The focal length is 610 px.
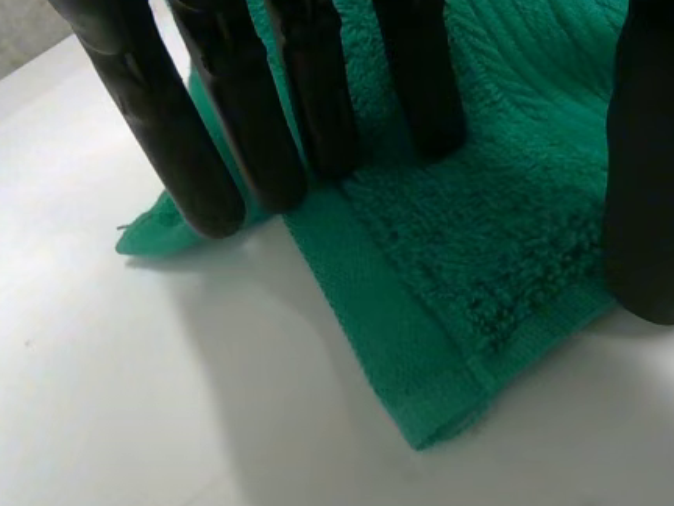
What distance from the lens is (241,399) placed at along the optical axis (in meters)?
0.135

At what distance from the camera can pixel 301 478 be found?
4.51 inches

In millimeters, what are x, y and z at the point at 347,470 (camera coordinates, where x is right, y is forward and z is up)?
(2, 112, -40)

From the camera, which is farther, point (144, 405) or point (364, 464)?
point (144, 405)

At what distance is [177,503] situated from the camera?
123 millimetres

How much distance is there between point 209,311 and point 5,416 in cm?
6.5

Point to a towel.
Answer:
[507,202]

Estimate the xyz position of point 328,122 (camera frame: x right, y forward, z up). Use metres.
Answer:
(-0.002, 0.157, 0.033)

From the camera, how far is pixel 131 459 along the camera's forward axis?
13.8 cm

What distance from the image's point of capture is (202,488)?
0.123m

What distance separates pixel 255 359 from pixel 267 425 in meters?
0.019

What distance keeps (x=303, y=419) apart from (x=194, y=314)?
52 mm

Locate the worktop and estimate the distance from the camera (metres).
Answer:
(133, 483), 0.133 metres

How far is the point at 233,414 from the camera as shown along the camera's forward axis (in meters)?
0.133

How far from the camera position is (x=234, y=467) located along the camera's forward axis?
12.3cm

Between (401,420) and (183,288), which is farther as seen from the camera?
(183,288)

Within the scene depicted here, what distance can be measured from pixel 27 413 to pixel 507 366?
12.9 cm

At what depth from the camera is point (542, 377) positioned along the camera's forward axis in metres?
0.110
